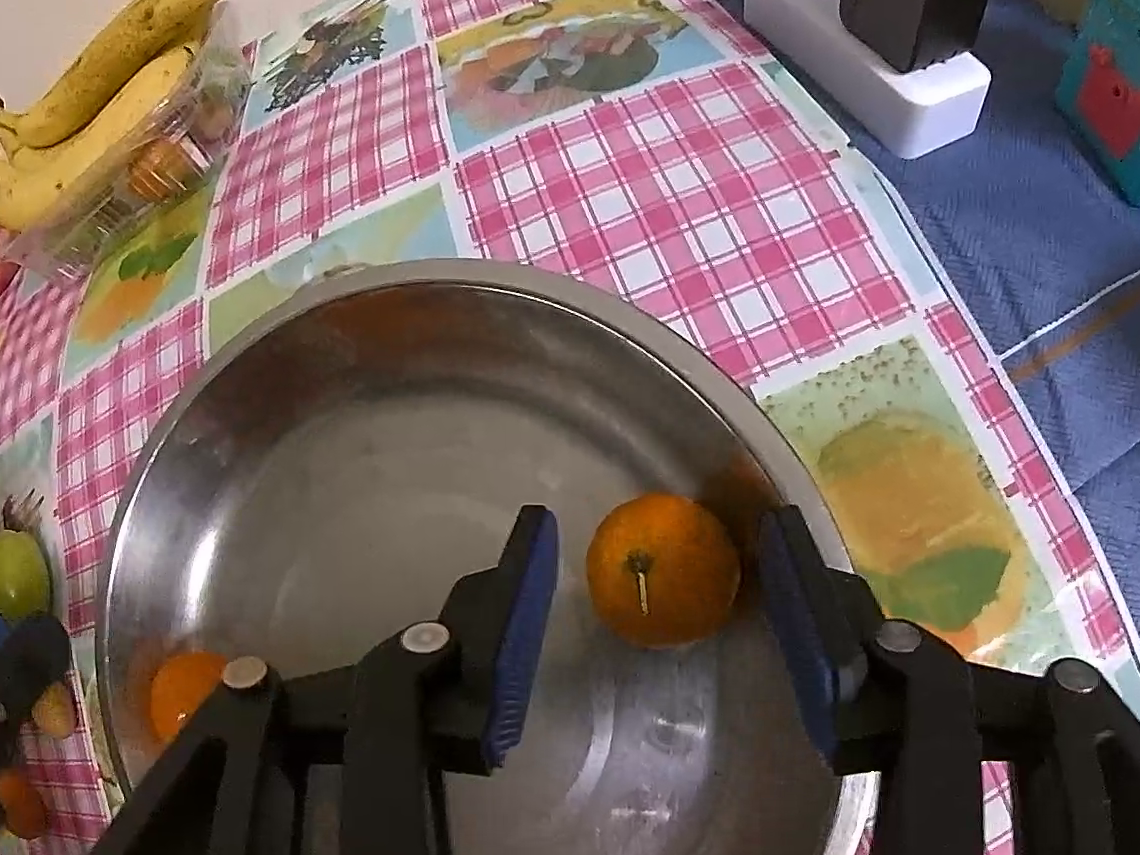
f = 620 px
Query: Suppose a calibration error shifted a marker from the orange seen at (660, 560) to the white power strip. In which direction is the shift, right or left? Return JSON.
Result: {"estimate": "right"}
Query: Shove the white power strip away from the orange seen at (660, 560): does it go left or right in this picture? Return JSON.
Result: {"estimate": "right"}
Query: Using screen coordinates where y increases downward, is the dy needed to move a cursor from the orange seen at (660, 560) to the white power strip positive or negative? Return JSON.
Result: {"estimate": "negative"}
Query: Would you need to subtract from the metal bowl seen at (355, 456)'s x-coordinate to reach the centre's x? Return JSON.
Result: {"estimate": "no"}
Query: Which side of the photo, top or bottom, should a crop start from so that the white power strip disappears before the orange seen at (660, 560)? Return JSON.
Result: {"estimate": "top"}
